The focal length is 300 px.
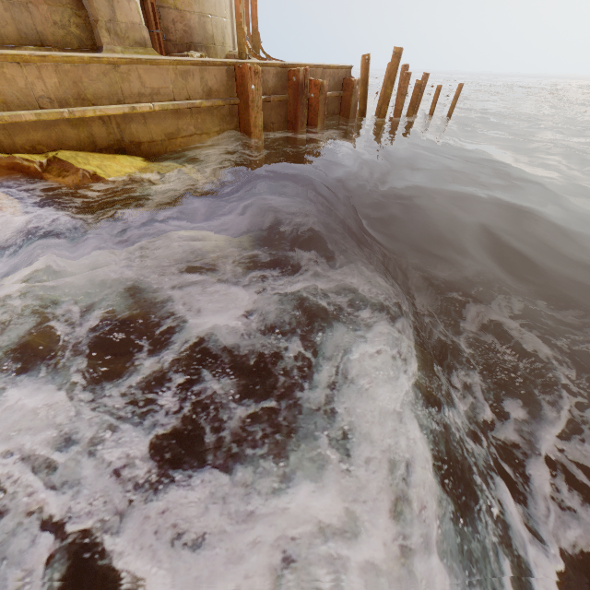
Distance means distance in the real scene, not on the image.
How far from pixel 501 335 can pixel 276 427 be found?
2874 millimetres

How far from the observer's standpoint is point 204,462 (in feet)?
6.63

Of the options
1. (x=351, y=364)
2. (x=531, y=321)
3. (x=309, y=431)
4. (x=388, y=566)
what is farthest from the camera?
(x=531, y=321)

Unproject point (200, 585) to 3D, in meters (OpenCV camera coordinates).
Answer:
(-0.47, 1.44, 1.46)

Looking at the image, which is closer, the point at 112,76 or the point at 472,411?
the point at 472,411

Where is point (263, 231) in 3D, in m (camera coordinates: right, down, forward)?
(-0.58, -1.15, 5.37)

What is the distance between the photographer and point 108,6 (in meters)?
6.07

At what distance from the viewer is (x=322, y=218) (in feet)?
19.3

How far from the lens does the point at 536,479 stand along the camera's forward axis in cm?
221

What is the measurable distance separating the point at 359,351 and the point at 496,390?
4.50ft

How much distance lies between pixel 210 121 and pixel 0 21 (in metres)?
3.75

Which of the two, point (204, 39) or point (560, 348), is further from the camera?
point (204, 39)

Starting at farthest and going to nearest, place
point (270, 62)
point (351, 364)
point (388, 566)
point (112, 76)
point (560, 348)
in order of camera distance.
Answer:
point (270, 62), point (112, 76), point (560, 348), point (351, 364), point (388, 566)

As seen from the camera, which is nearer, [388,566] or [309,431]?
[388,566]

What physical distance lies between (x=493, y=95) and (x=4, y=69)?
162 feet

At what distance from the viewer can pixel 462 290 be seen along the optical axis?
13.4 feet

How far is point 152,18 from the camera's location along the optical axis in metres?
6.82

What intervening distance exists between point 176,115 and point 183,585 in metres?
6.94

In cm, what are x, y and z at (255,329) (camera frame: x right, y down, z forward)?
(-40, 35, 300)

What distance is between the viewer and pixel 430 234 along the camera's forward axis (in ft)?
17.9

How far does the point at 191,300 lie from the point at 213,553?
202cm

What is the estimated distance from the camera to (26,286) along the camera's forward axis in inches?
113

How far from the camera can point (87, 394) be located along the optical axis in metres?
2.15
